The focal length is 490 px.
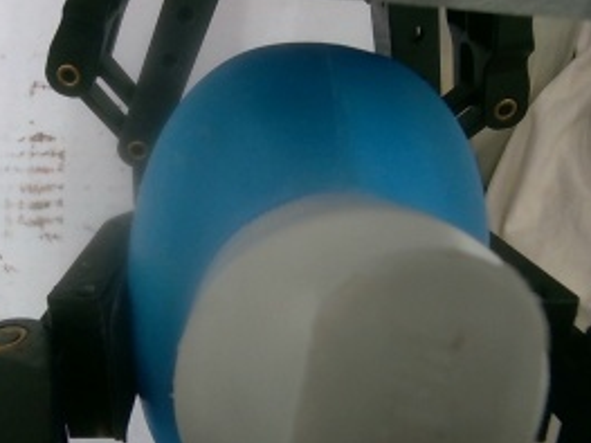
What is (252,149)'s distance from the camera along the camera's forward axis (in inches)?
2.76

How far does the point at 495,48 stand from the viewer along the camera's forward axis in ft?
0.365

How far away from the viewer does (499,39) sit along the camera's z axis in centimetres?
11.0

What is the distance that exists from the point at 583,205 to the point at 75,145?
0.388 meters

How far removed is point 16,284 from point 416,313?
0.336 meters

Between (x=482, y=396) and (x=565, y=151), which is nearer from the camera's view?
(x=482, y=396)

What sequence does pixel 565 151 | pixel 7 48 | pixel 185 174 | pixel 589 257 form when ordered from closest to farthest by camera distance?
pixel 185 174
pixel 7 48
pixel 589 257
pixel 565 151

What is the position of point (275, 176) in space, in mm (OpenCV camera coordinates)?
(-3, -6, 67)

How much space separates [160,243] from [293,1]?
0.290m

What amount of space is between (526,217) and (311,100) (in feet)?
1.321

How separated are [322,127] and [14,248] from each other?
1.036 ft

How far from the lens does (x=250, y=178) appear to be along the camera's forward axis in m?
0.068

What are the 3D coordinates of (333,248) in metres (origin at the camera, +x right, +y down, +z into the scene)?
(0.004, 0.003, 0.054)

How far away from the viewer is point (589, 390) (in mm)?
73

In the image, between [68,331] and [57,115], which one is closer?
[68,331]

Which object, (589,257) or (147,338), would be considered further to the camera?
(589,257)

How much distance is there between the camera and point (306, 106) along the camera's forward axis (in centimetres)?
7.2

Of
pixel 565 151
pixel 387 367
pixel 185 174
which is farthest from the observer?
pixel 565 151

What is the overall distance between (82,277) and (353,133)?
4.8 cm

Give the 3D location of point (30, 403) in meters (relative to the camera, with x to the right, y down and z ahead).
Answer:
(-0.033, 0.023, 0.057)

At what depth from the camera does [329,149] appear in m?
0.068

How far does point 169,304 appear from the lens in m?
0.073

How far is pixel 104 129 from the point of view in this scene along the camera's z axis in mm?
314
